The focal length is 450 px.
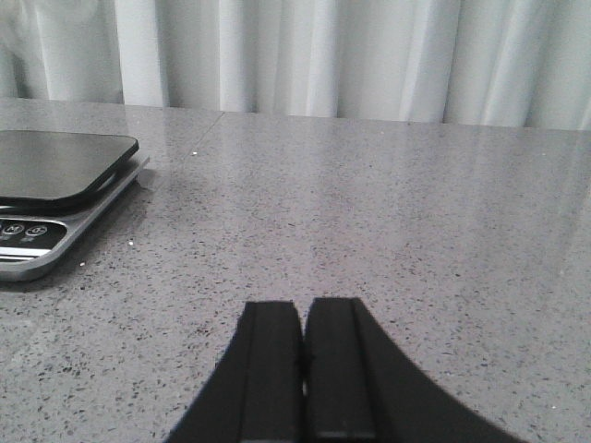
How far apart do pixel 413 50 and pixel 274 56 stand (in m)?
0.203

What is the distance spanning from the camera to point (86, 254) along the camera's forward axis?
30.9 centimetres

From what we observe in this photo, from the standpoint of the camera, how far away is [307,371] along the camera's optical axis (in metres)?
0.087

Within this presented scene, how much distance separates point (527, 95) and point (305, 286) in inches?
21.88

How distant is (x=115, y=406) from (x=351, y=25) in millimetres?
607

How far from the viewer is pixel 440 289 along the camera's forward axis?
0.290 metres

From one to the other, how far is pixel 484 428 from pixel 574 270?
306 millimetres

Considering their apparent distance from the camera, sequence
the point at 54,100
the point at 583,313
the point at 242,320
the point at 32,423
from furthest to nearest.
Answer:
the point at 54,100 → the point at 583,313 → the point at 32,423 → the point at 242,320

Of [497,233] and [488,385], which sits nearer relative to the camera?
[488,385]

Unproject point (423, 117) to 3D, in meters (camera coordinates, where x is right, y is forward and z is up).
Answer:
(0.198, 0.691, 0.141)

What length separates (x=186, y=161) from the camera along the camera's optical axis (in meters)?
0.488

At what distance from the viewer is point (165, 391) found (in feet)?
0.678

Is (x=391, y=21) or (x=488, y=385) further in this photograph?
(x=391, y=21)

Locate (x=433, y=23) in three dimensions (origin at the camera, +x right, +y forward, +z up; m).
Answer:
(0.195, 0.635, 0.259)

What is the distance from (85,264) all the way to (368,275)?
0.185m

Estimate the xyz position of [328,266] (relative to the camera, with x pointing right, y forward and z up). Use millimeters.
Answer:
(24, 309, -38)

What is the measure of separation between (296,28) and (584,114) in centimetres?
44.3

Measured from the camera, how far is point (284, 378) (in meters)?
0.080

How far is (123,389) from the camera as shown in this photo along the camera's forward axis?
207mm

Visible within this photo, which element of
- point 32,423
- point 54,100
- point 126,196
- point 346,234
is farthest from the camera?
point 54,100

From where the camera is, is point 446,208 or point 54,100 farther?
point 54,100

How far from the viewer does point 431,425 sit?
0.213ft

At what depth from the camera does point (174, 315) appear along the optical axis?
0.837ft
